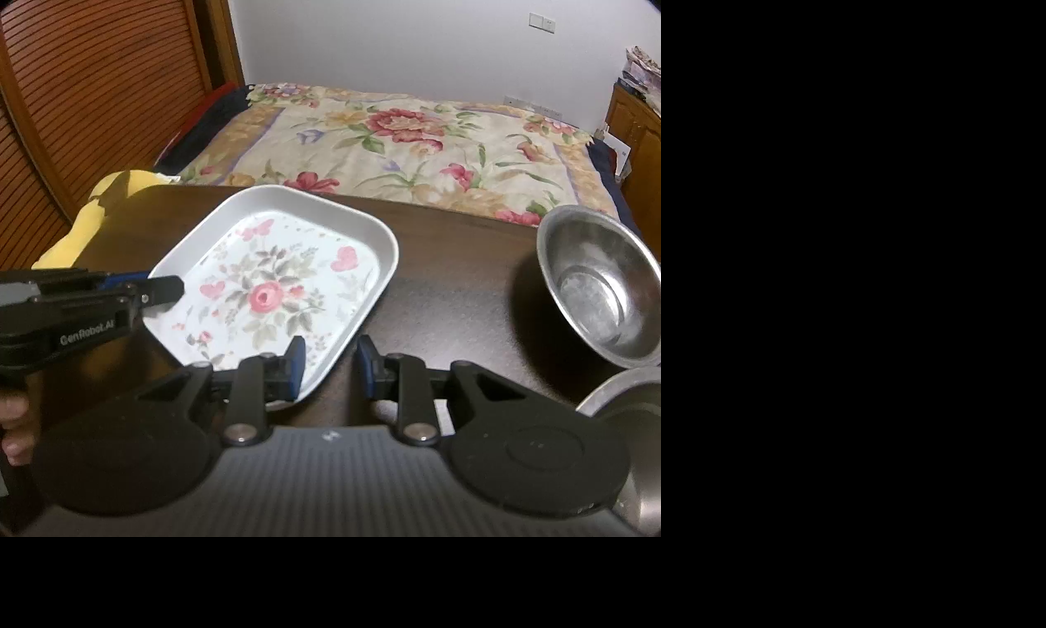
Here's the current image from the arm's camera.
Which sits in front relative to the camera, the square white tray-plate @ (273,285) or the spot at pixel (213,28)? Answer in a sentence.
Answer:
Between the spot at pixel (213,28) and the square white tray-plate @ (273,285), the nearer to the camera turns out to be the square white tray-plate @ (273,285).
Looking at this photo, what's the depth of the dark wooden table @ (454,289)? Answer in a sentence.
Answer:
From the viewpoint of this photo, the dark wooden table @ (454,289) is 19.3 cm away.
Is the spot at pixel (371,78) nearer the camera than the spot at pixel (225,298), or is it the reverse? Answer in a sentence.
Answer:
Checking the spot at pixel (371,78) against the spot at pixel (225,298), the one with less depth is the spot at pixel (225,298).
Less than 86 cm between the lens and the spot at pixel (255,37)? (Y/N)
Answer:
N.
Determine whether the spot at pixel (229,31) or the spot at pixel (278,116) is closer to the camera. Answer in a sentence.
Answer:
Comparing the spot at pixel (229,31) and the spot at pixel (278,116), the smaller distance from the camera belongs to the spot at pixel (278,116).
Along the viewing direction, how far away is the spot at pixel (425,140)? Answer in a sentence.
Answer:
Relative to the camera, the spot at pixel (425,140) sits at a depth of 82.4 cm.
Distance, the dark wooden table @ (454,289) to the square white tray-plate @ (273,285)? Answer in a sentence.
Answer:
The distance separating the dark wooden table @ (454,289) and the square white tray-plate @ (273,285) is roughly 11.8 cm.
